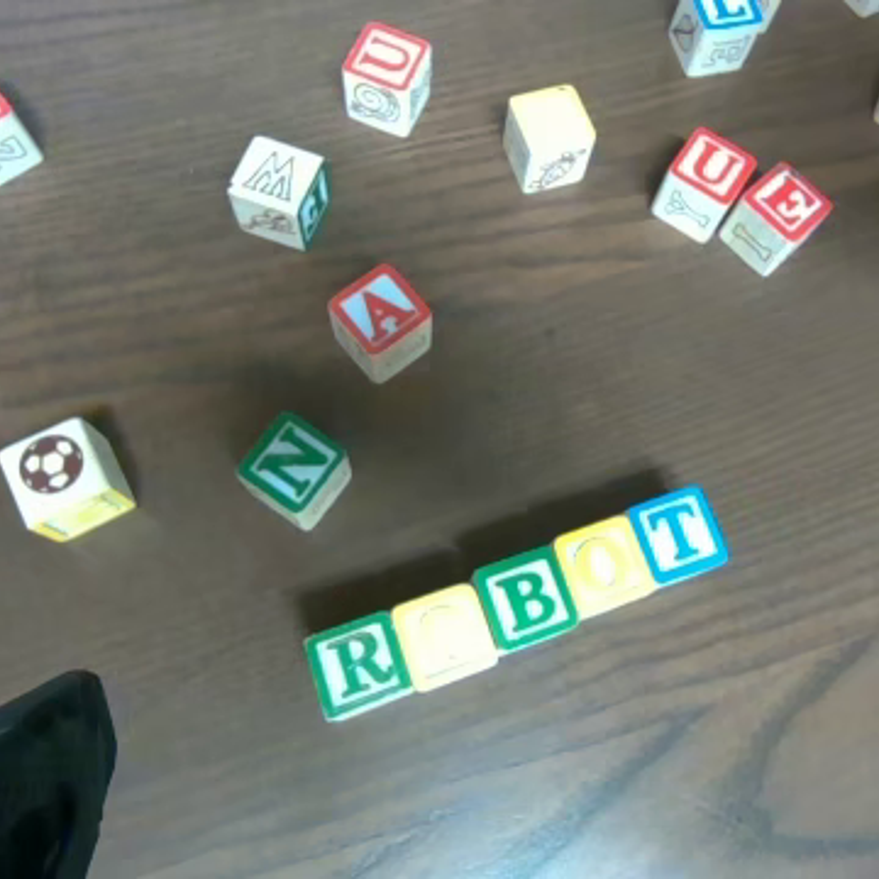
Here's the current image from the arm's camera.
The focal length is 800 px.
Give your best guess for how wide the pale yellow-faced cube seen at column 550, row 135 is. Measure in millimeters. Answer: about 38 millimeters
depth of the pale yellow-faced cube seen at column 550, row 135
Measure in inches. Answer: about 13.1 inches
